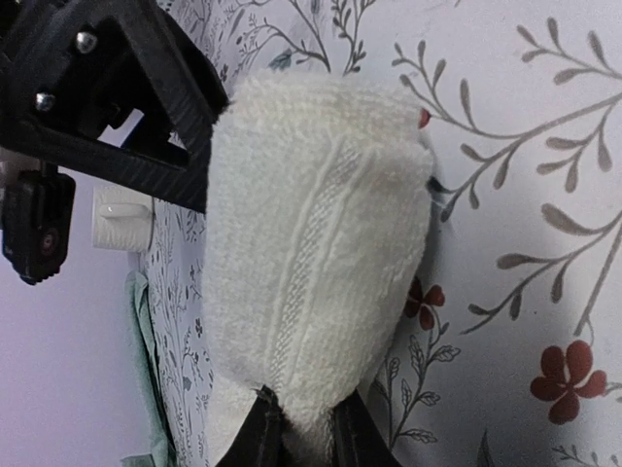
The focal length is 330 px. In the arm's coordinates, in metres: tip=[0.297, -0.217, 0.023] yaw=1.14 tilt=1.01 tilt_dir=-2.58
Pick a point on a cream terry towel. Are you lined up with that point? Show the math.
Cream terry towel: at (321, 167)
Where the gripper would land if lowered vertically: (360, 378)
Error right in the picture ≈ 0.031 m, ignoring height (the point only appears left of the landing spot because of the viewpoint)
Error up in the picture ≈ 0.062 m
Picture right, in the arm's axes = (cos(yaw), sin(yaw)) = (cos(1.14), sin(1.14)) = (0.418, 0.909)
Picture up, in the arm's axes = (-sin(yaw), cos(yaw)) = (-0.909, 0.418)
Move = error right · picture right + error up · picture up = 0.031 · (0.418, 0.909) + 0.062 · (-0.909, 0.418) = (-0.043, 0.054) m
New position = tip + move = (0.297, -0.217) + (-0.043, 0.054) = (0.254, -0.163) m
Length of the move = √((-0.043)² + 0.054²) = 0.069 m
Lined up (within 0.02 m)? 0.069 ≥ 0.02, so no
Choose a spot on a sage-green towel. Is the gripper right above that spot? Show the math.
Sage-green towel: at (137, 286)
Where the gripper would land if lowered vertically: (360, 378)
Error right in the picture ≈ -0.448 m
Error up in the picture ≈ -0.021 m, ignoring height (the point only appears above the landing spot because of the viewpoint)
Picture right, in the arm's axes = (cos(yaw), sin(yaw)) = (cos(1.14), sin(1.14)) = (0.418, 0.909)
Picture up, in the arm's axes = (-sin(yaw), cos(yaw)) = (-0.909, 0.418)
Move = error right · picture right + error up · picture up = -0.448 · (0.418, 0.909) + (-0.021) · (-0.909, 0.418) = (-0.168, -0.416) m
New position = tip + move = (0.297, -0.217) + (-0.168, -0.416) = (0.129, -0.633) m
Length of the move = √((-0.168)² + (-0.416)²) = 0.449 m
Lined up (within 0.02 m)? 0.449 ≥ 0.02, so no
